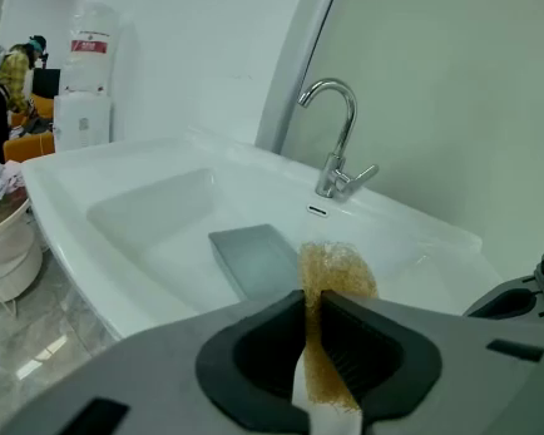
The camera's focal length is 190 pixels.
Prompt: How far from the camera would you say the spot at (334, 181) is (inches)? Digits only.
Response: 16.4

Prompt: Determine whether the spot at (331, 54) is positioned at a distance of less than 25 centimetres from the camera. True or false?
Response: false

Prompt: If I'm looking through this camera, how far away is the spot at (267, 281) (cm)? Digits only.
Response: 35.3

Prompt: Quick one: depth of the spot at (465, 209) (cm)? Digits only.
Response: 41.8

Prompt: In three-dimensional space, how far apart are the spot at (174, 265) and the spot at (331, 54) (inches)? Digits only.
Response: 28.5

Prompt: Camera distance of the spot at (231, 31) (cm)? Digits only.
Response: 45.4

